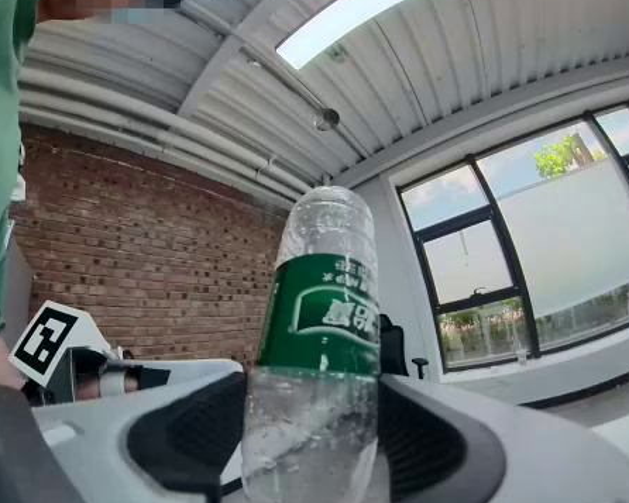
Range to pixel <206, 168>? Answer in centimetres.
169.4
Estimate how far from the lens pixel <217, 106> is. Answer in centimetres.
156.3
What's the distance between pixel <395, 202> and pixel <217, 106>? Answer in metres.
1.947
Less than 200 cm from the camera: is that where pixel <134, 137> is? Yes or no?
yes
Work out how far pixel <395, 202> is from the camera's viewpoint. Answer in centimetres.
223.1
